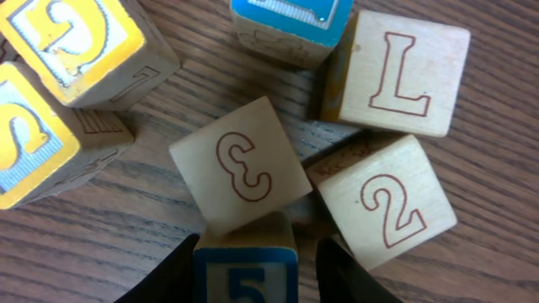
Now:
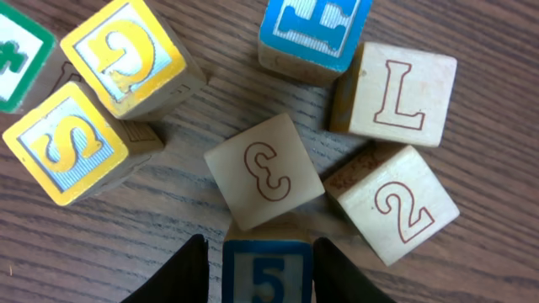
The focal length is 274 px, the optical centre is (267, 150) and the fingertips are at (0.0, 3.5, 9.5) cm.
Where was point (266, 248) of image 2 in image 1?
[242, 256]
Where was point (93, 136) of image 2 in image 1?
[38, 127]
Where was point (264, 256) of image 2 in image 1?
[240, 266]
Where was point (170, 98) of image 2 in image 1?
[134, 82]
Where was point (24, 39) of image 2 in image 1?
out of view
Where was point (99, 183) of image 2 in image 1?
[49, 182]
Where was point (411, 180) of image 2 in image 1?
[407, 176]
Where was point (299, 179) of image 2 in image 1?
[281, 176]
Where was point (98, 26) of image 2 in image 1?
out of view
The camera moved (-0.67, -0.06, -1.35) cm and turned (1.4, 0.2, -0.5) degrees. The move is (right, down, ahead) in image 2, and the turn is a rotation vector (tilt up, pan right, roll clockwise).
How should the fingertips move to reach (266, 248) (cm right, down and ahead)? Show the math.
Match in image 1: (242, 256)
Lens distortion: small
With the camera's turn undone = (242, 256) rotated by (-1.4, -0.2, 0.5) degrees = (240, 264)
Shift in x = 240 - 266 = -26 px
Pixels from centre = 240 - 267 = -27 px
Depth = (focal length * move right - pixels from centre * move ahead) / shift = (274 * (-0.67) - (-27) * (-1.35)) / (-26) = (-183.58 - 36.45) / (-26) = -220.03 / (-26) = 8.5 cm
Right of the camera = (x - centre x) * depth / focal length = (266 - 267) * 8.5 / 274 = 0.0 cm
Down from the camera = (y - centre y) * depth / focal length = (248 - 150) * 8.5 / 274 = 3.0 cm
Offset = (right, down, depth) - fingertips = (0.0, 3.0, 8.5) - (0.0, 3.5, 9.5) = (0.0, -0.5, -1.0) cm
Would the fingertips close on that exact spot? yes
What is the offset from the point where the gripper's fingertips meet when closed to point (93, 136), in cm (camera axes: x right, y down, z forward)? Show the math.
Match in image 1: (38, 127)
Lens distortion: small
With the camera's turn undone = (38, 127) rotated by (-1.4, -0.2, 0.5) degrees = (37, 132)
Shift in x = 37 - 93 = -56 px
Pixels from centre = 37 - 267 = -230 px
Depth = (focal length * move right - pixels from centre * move ahead) / shift = (274 * (-0.67) - (-230) * (-1.35)) / (-56) = (-183.58 - 310.5) / (-56) = -494.08 / (-56) = 8.8 cm
Right of the camera = (x - centre x) * depth / focal length = (93 - 267) * 8.8 / 274 = -5.6 cm
Down from the camera = (y - centre y) * depth / focal length = (136 - 150) * 8.8 / 274 = -0.4 cm
Offset = (right, down, depth) - fingertips = (-5.6, -0.4, 8.8) - (0.0, 3.5, 9.5) = (-5.6, -3.9, -0.7) cm
Would the fingertips close on that exact spot? no
